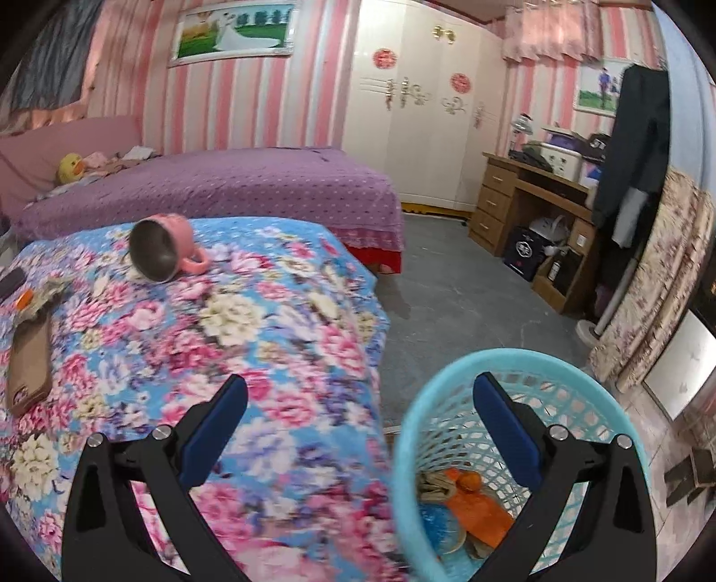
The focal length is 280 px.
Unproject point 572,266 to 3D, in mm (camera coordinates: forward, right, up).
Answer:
(1230, 1223, 159)

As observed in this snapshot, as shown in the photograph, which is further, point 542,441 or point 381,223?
point 381,223

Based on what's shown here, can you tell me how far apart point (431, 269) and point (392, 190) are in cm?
67.1

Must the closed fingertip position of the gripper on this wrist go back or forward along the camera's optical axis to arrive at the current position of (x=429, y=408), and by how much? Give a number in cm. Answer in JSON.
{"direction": "forward", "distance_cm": 4.3}

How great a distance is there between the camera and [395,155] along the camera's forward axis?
220.6 centimetres

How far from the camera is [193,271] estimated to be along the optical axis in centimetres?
27.4

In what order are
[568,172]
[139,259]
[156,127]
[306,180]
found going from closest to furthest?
[139,259] → [306,180] → [568,172] → [156,127]

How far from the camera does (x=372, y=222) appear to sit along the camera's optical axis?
100.9 cm

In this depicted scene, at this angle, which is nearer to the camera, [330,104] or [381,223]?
[381,223]

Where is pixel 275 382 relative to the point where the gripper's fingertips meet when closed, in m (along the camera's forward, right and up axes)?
(0.052, -0.059, -0.026)

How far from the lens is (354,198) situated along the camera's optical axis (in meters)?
0.957

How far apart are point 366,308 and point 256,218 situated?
230 mm

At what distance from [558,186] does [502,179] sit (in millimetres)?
470

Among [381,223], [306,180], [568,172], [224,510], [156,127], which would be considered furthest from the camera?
[156,127]

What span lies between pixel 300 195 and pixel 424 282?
782mm

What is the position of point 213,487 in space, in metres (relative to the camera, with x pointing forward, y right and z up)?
(0.108, -0.080, -0.106)

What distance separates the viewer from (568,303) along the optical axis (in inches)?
50.16

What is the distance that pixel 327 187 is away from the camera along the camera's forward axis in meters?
0.922

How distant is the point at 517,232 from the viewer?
67.03 inches

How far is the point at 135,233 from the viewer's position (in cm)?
23.5

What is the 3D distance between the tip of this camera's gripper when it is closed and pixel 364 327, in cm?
24.9

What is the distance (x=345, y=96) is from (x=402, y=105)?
69.9 cm

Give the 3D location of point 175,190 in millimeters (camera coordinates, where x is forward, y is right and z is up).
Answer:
(796, -673, 381)

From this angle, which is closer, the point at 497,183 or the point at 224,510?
the point at 224,510

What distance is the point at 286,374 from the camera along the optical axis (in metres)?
0.189

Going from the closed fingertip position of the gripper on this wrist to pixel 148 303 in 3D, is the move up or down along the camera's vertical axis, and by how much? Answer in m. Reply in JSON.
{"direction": "up", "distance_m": 0.027}

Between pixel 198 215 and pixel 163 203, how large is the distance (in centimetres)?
15.8
